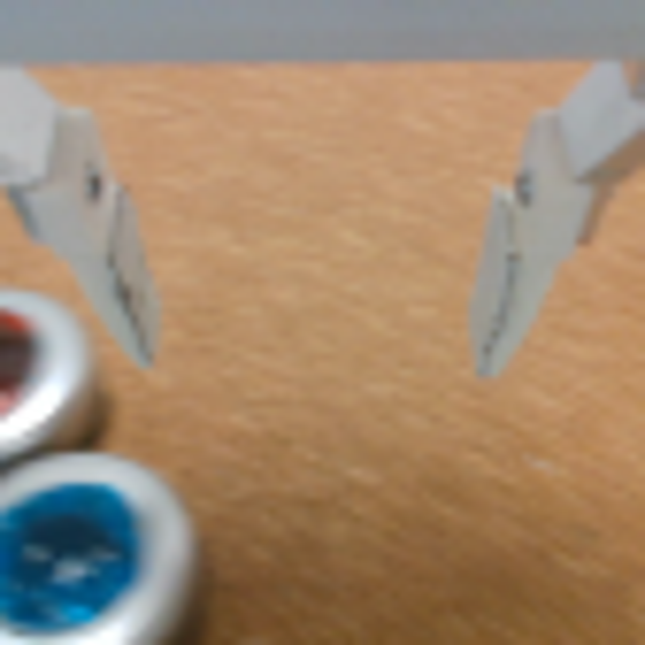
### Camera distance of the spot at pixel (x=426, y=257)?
327 millimeters

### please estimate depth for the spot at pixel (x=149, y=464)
282 millimeters

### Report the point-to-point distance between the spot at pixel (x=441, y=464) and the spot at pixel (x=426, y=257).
90 millimeters

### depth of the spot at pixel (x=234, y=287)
322 millimeters

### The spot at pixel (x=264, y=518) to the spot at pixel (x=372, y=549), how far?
37 millimeters

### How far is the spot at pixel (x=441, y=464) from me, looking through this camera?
280 millimeters

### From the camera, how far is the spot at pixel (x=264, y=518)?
270 millimeters

